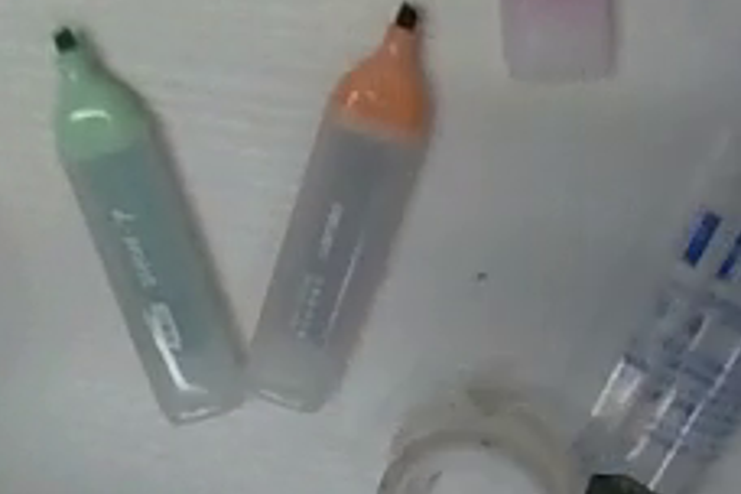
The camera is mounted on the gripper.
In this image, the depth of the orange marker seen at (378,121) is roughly 12.1 inches.
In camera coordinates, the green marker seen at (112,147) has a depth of 12.2 inches.
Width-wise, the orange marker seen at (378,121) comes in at 1.0 inches.
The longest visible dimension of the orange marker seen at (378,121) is 4.2 inches.
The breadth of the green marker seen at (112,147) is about 1.0 inches.
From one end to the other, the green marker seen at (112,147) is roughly 4.1 inches.
